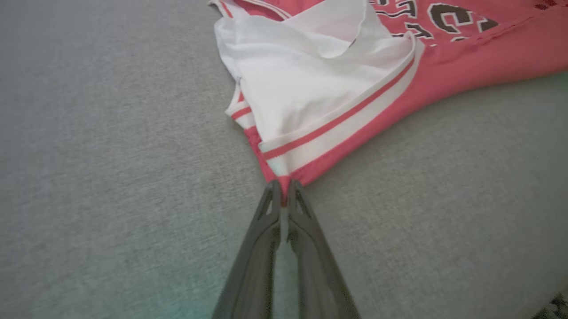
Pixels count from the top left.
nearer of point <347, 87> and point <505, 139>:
point <347, 87>
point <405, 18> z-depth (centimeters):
20
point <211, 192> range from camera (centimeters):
11
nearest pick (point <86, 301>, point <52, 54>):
point <86, 301>
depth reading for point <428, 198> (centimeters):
12
